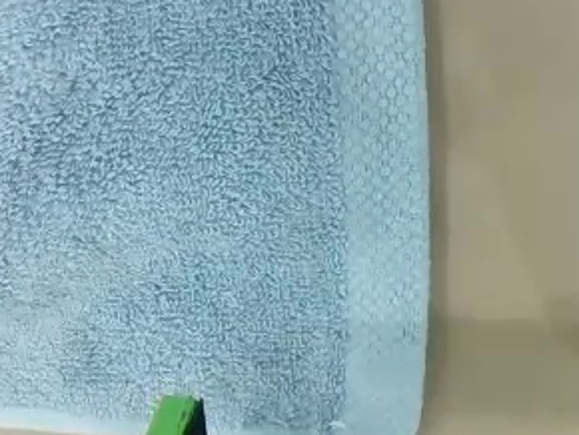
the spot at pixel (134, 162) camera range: 15.5 cm
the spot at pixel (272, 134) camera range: 14.7 cm
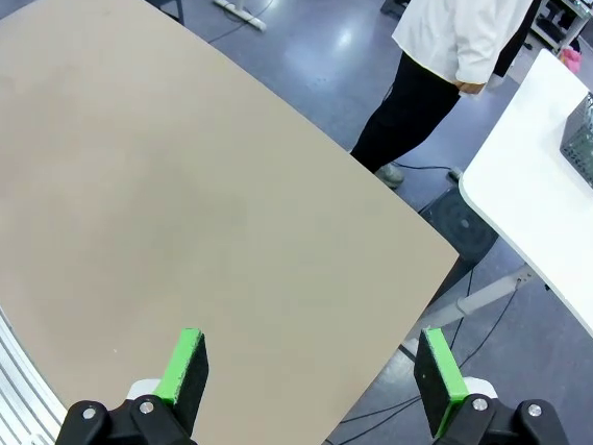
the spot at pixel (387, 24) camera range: 266.2 cm
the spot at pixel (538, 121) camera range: 93.0 cm
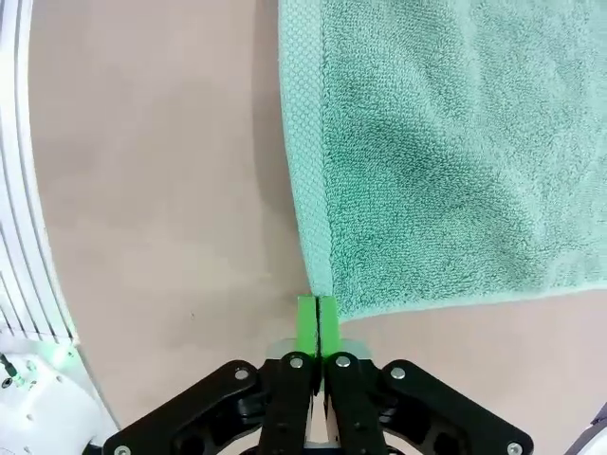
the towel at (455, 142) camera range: 14.3 cm
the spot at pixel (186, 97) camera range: 13.4 cm
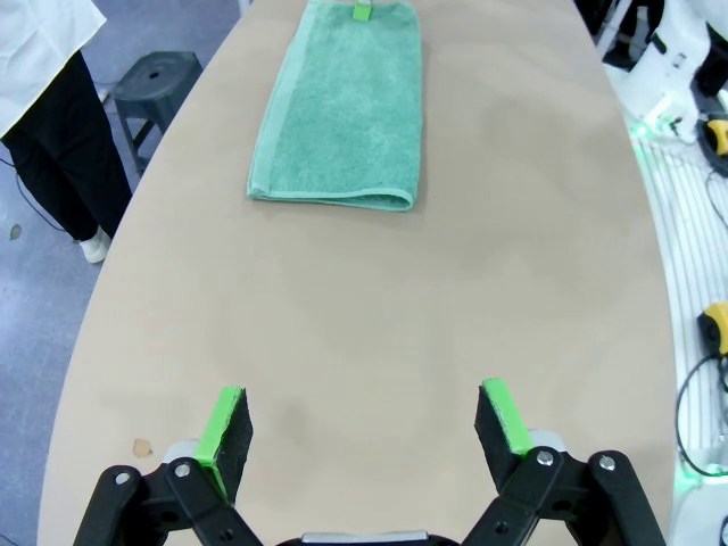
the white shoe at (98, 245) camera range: 127.1 cm
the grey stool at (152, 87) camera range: 111.9 cm
